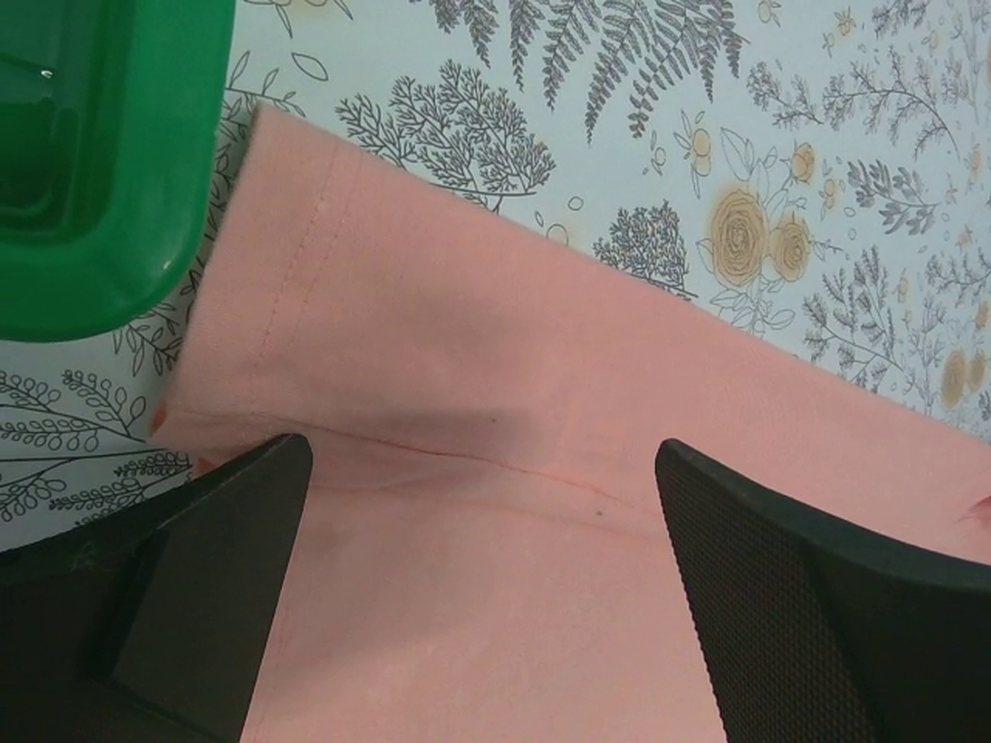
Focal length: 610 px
- left or right: which way must the green hard-plastic tray at (x=126, y=99) be moved to line up with the gripper?
- right
- Is it true that the pink cloth at (x=486, y=386) is more than 1.1 inches off the gripper's pointing axis?
- no
- Which way does the green hard-plastic tray at (x=126, y=99) need to move relative to the camera to reach the pink cloth at (x=486, y=386), farther or closer?
- farther
- Take the pink cloth at (x=486, y=386) as the reference point: in the frame, is the green hard-plastic tray at (x=126, y=99) up or down from it?
- up
